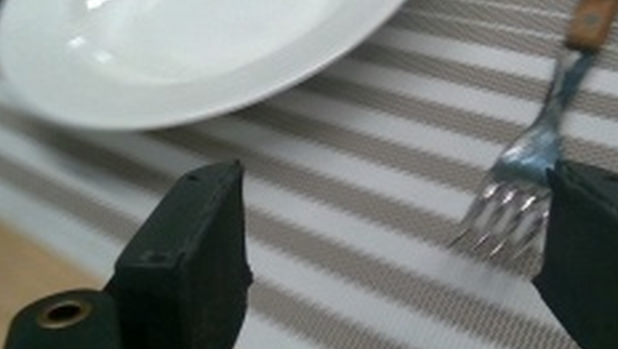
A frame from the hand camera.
> I'm trying to figure out how much farther back point x=57, y=222 is than the mat at x=496, y=323. Any idea? Answer in mm.
75 mm
> I'm trying to figure out how much farther back the fork at x=566, y=62 is than point x=427, y=297. Any idea? Answer in mm.
35 mm
> I'm trying to figure out how much farther back point x=134, y=161 is than point x=456, y=313. Any idea? Answer in mm.
77 mm
> I'm trying to figure out how much farther back point x=78, y=150 is than point x=584, y=142. Any idea? Answer in mm.
71 mm
> If you stretched a string from the mat at x=496, y=323 straight to the fork at x=566, y=62, how long would it be? Answer in mm.
107 mm
> Please report the distance between the lens and point x=459, y=289. Answer in mm.
178 mm
